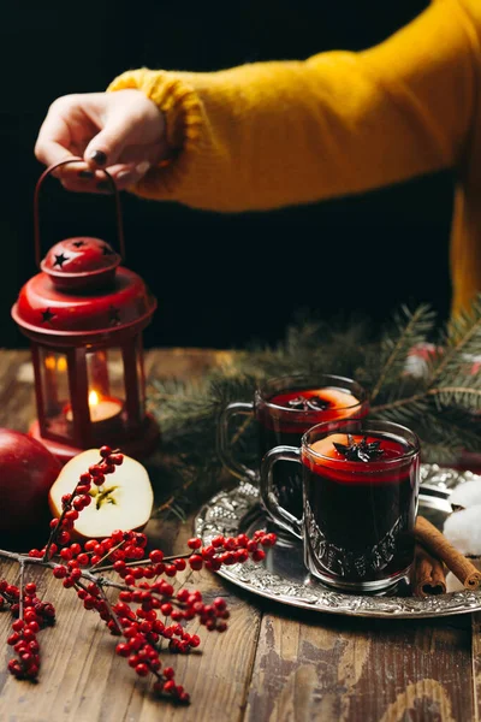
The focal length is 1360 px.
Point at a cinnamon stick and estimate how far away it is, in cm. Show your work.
Position in the image: (427, 574)
Endpoints: (419, 544), (432, 595)
Size in the image = √((432 - 419)² + (595 - 544)²) = 53 px
Actual size ≈ 3.2 cm
Distance from the camera = focal length × actual size / size in the image = 1360 × 3.2 / 53 = 82.1 cm
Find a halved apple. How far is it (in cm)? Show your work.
Position in the image: (107, 497)
Endpoints: (51, 489), (153, 503)
Size in the image = √((153 - 51)² + (503 - 489)²) = 103 px
Actual size ≈ 6.7 cm
Distance from the camera = focal length × actual size / size in the image = 1360 × 6.7 / 103 = 88.5 cm
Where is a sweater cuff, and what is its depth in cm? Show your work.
Position in the image: (176, 126)
Endpoints: (162, 71), (173, 199)
Size in the image = √((173 - 162)² + (199 - 71)²) = 128 px
Actual size ≈ 9.6 cm
Distance from the camera = focal length × actual size / size in the image = 1360 × 9.6 / 128 = 102.0 cm
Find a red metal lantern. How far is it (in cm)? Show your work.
Position in the image: (87, 344)
Endpoints: (67, 161), (96, 445)
Size in the image = √((96 - 67)² + (445 - 161)²) = 285 px
Actual size ≈ 19.8 cm
Distance from the camera = focal length × actual size / size in the image = 1360 × 19.8 / 285 = 94.5 cm
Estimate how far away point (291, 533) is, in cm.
89.0
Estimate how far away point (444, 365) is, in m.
1.042
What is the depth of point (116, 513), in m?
0.870
